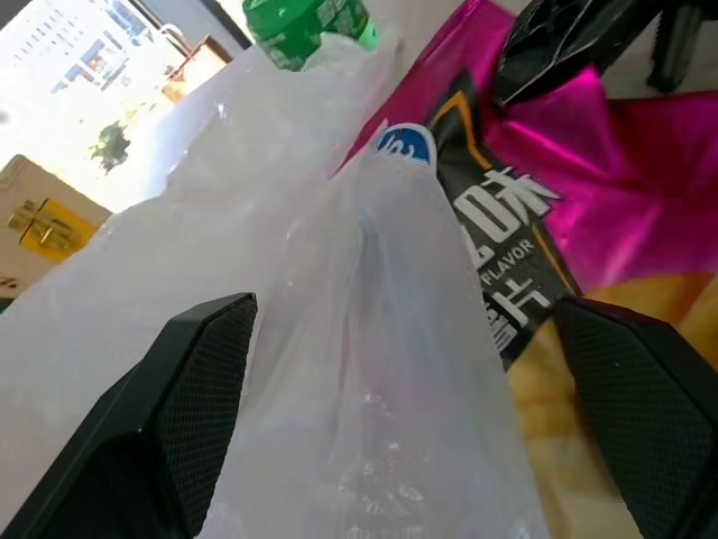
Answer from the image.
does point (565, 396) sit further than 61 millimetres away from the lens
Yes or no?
yes
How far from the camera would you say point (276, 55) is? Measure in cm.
23.0 centimetres
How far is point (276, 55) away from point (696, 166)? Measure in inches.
7.7 inches
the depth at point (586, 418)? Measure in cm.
8.5 centimetres
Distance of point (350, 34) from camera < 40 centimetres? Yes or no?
yes
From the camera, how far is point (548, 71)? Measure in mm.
126 millimetres
